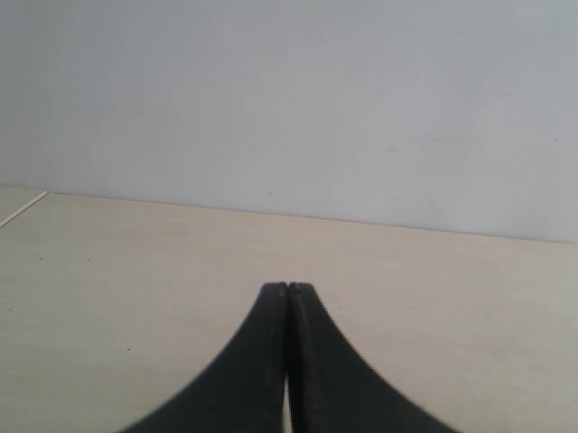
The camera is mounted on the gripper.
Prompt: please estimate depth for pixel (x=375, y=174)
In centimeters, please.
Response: 65.4 cm

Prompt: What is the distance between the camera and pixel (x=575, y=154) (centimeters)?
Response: 62.0 cm

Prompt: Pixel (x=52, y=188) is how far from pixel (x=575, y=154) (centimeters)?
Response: 77.3 cm

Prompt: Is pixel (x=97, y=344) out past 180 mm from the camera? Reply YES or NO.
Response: YES

